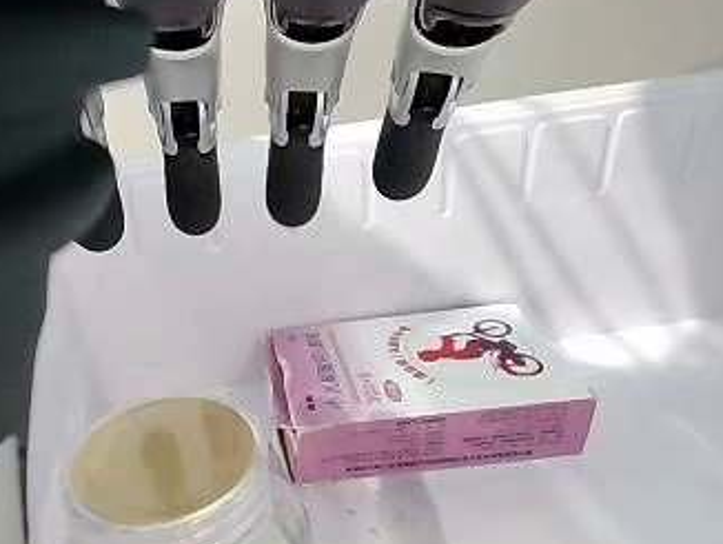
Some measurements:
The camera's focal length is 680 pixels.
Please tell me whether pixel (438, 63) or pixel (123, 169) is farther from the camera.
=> pixel (123, 169)
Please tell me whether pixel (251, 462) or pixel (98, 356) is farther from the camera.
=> pixel (98, 356)
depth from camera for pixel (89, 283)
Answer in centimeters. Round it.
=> 27
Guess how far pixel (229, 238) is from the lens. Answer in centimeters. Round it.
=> 28
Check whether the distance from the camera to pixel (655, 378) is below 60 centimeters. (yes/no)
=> Yes
